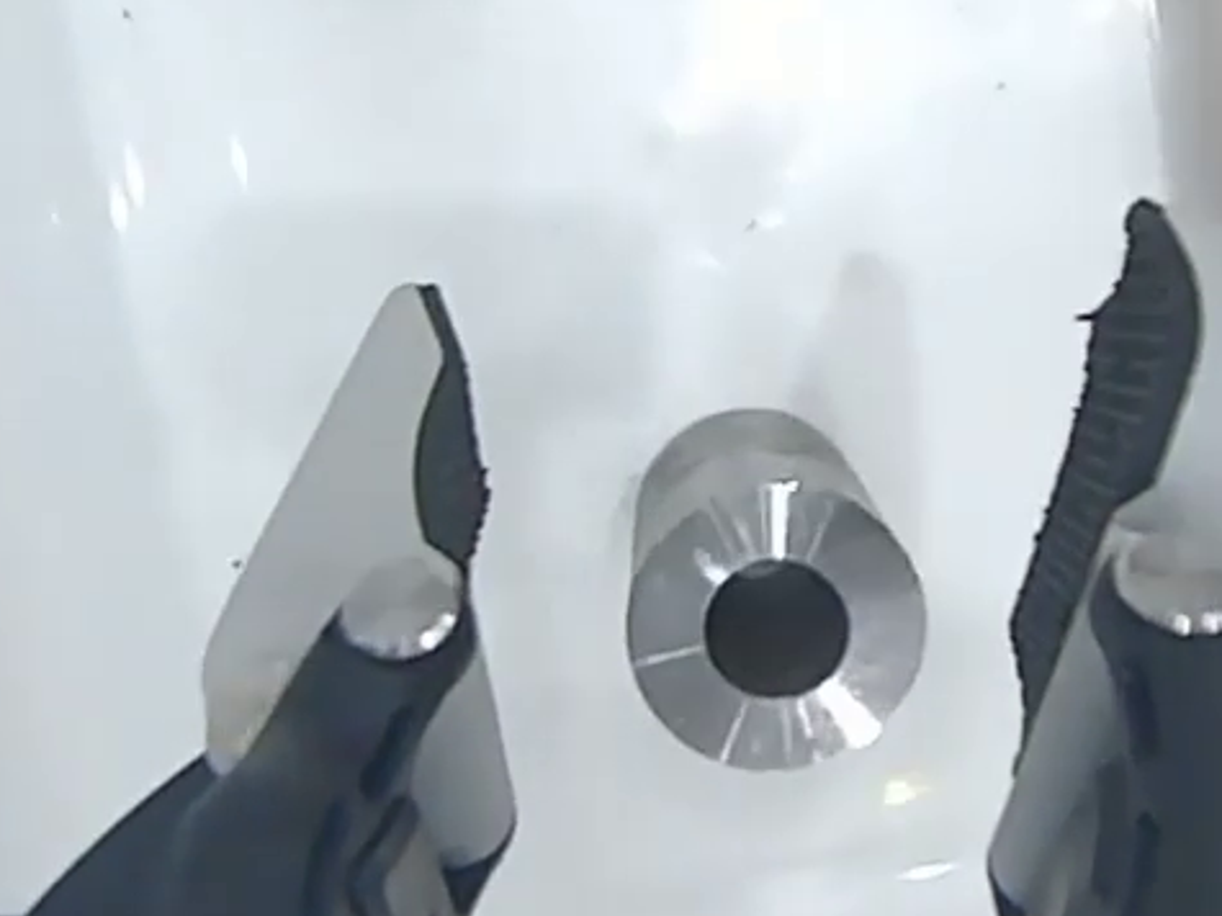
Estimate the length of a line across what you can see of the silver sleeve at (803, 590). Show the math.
Physical span ≈ 3.7 cm
Edges: (629, 590), (922, 590)
Span in pixels = 922 - 629 = 293 px
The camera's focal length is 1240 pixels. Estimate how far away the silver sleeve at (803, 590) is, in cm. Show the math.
Distance = focal length * physical span / span in pixels = 1240 * 3.7 / 293 = 15.7 cm
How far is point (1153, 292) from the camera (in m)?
0.104
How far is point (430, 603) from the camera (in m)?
0.089
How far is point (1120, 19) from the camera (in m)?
0.196
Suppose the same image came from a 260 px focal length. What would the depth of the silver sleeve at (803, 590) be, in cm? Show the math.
Distance = focal length * physical span / span in pixels = 260 * 3.7 / 293 = 3.3 cm
